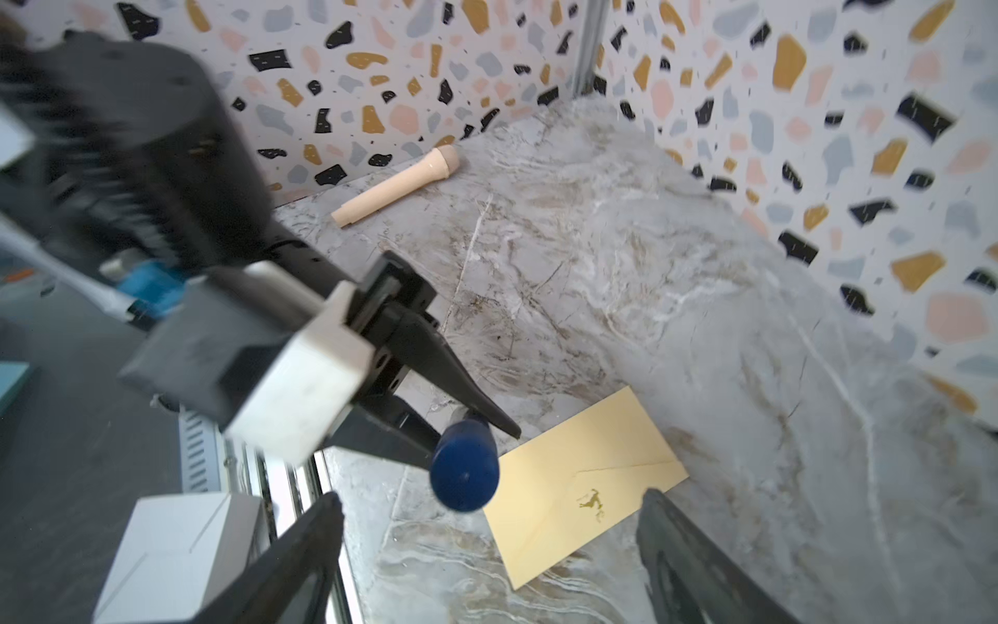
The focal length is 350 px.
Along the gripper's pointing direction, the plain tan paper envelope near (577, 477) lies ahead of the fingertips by 20.6 centimeters.
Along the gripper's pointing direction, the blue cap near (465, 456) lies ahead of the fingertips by 2.4 centimeters.
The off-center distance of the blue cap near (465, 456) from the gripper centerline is 0.7 centimeters left.
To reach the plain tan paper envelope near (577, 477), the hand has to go right.
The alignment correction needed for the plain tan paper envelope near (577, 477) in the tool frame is 9.9 centimeters right and 24.5 centimeters down.
